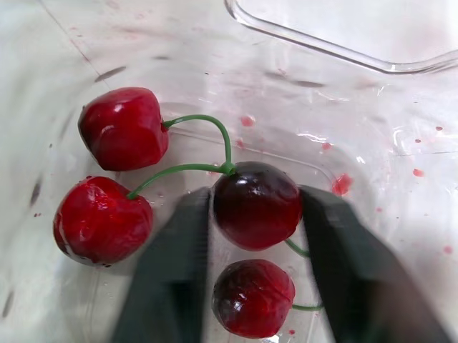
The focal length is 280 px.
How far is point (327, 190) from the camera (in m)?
0.135
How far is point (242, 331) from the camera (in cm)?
10.5
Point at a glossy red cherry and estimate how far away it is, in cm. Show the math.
Pixel: (123, 131)
Endpoints: (111, 92), (135, 169)
Span in pixels = √((135 - 111)² + (169 - 92)²) = 81 px
Physical span ≈ 3.0 cm
Distance from the camera = focal length × physical span / span in pixels = 280 × 3.0 / 81 = 10.4 cm
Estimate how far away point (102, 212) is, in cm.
9.8
